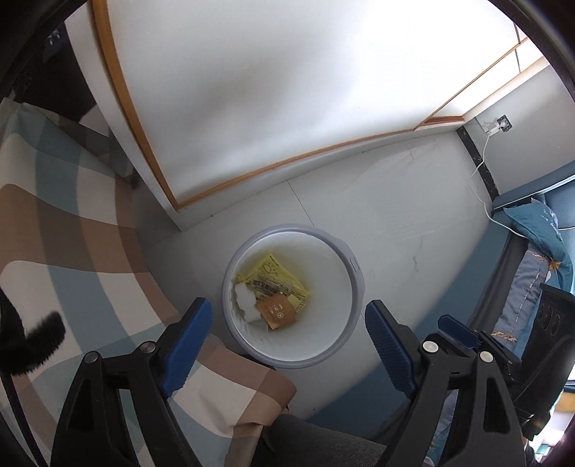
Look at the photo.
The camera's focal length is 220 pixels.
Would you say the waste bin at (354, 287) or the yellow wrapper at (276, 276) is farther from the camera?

the yellow wrapper

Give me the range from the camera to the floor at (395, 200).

0.659 m

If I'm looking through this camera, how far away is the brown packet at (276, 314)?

0.445 m

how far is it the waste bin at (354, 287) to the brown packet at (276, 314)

0.193 m

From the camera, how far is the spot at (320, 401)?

0.473 m

